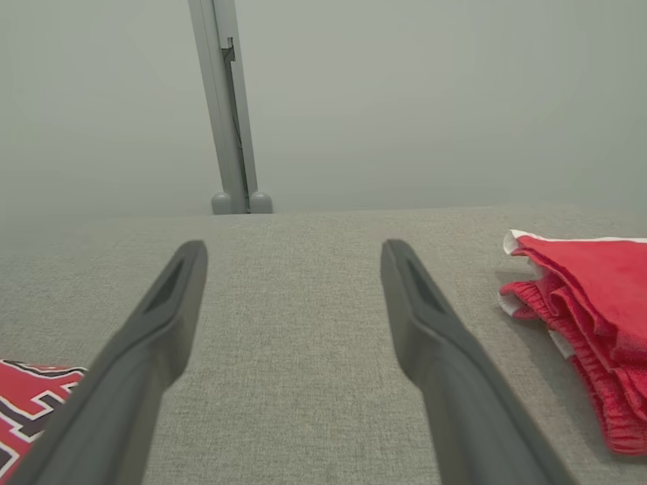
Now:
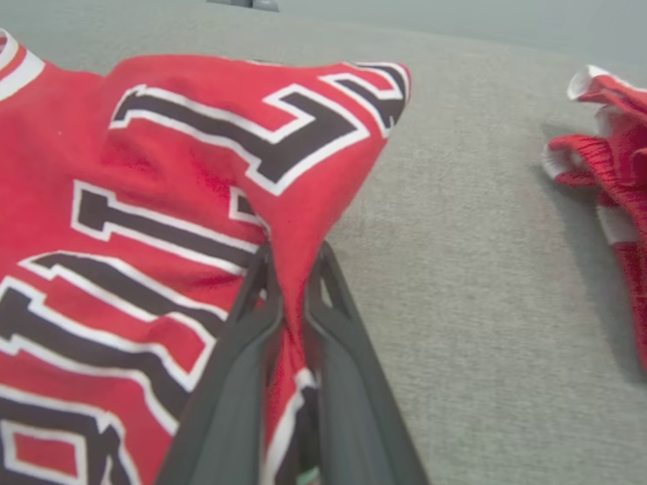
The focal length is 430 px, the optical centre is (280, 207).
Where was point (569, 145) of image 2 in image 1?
[513, 290]
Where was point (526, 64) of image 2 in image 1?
[474, 224]
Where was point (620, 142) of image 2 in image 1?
[545, 283]
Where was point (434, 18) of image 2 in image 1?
[399, 185]
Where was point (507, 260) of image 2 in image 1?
hidden
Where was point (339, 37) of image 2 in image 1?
[330, 229]
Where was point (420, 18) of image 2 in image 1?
[387, 187]
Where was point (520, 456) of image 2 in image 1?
out of view
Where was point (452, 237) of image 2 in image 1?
hidden
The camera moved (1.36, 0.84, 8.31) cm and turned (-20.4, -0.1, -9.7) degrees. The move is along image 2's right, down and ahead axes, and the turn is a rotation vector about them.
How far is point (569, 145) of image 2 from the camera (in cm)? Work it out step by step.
Same point in image 1: (513, 290)
Lens distortion: small
With the camera's turn undone = (513, 290) rotated by (20.4, 0.1, 9.7) degrees = (505, 174)
Shift in x = 505 − 569 = -64 px
Pixels from centre = 505 − 280 = 225 px
Depth = (focal length × move right − pixels from centre × move ahead) / shift = (430 × 1.36 − 225 × 8.31) / (-64) = (584.8 − 1869.75) / (-64) = -1284.95 / (-64) = 20.1 cm
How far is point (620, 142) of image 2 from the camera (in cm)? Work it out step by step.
Same point in image 1: (545, 283)
Lens distortion: too large to triangulate
Depth ≈ 17.6 cm
